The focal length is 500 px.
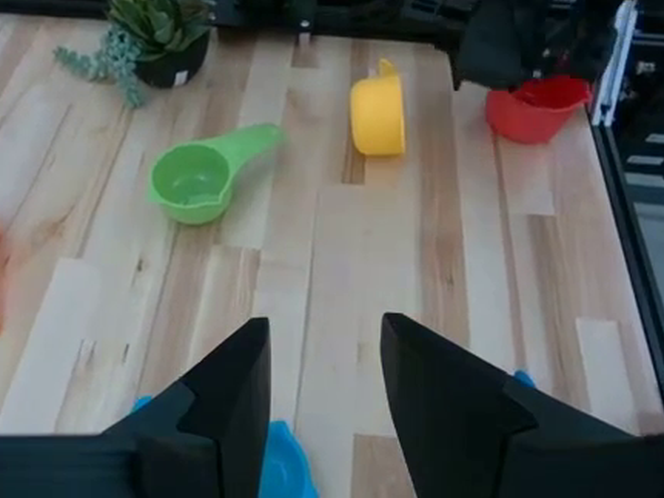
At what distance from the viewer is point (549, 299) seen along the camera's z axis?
0.44 m

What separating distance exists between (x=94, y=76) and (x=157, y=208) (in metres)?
0.20

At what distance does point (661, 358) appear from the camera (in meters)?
0.42

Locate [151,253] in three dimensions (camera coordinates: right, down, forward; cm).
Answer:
(-16.0, 0.4, 42.8)

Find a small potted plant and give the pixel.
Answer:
(157, 22)

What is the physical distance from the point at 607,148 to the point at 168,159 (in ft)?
1.44

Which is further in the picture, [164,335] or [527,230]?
[527,230]

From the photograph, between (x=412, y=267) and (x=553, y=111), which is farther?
(x=553, y=111)

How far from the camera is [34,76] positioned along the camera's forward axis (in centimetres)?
52.6

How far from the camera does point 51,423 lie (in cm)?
35.0

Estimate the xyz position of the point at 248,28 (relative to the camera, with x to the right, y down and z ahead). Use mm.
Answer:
(-96, -253, 565)

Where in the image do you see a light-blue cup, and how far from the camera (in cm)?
(284, 474), 33.1 cm

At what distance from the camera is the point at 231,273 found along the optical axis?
426 millimetres

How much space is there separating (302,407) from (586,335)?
0.786 ft

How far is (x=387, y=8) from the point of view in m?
0.58

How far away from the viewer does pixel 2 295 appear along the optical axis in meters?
0.40

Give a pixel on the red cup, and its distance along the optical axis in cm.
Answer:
[536, 108], 49.1 cm

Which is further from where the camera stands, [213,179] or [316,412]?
[213,179]

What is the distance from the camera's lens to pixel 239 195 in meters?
0.47

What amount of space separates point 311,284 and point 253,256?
5.7 cm
